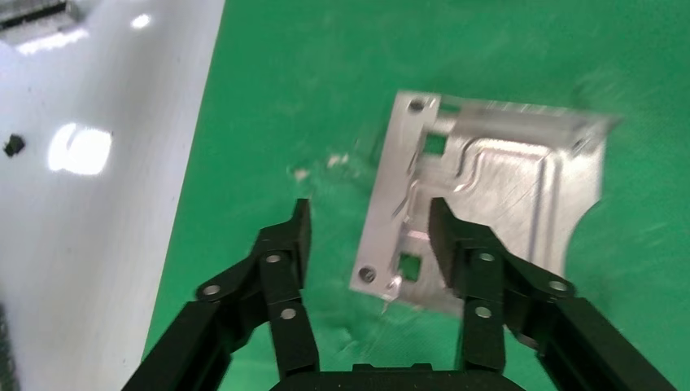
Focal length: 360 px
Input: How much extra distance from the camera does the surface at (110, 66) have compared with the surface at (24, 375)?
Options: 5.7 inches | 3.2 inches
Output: 3.2 inches
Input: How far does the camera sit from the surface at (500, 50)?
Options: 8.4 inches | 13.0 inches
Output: 8.4 inches
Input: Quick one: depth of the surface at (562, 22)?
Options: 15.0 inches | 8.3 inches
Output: 8.3 inches
